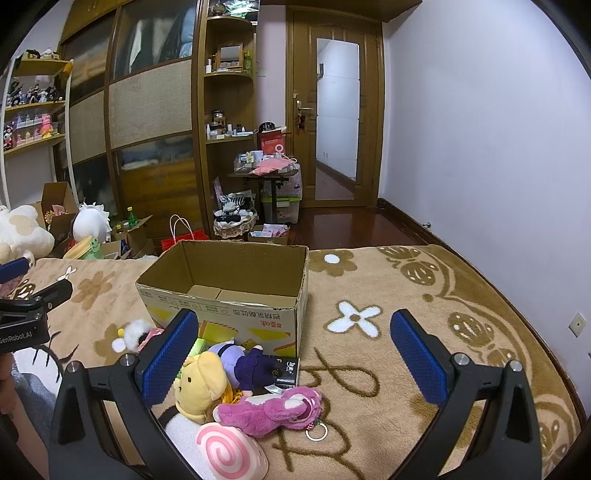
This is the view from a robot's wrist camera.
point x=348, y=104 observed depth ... 175 cm.
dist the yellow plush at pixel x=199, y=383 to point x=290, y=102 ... 197 cm.
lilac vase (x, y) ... No lilac vase in view.
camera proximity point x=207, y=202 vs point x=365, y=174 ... Point x=207, y=202.
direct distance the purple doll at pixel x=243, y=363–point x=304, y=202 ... 194 cm.
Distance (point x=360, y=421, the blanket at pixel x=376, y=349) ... 11 cm.
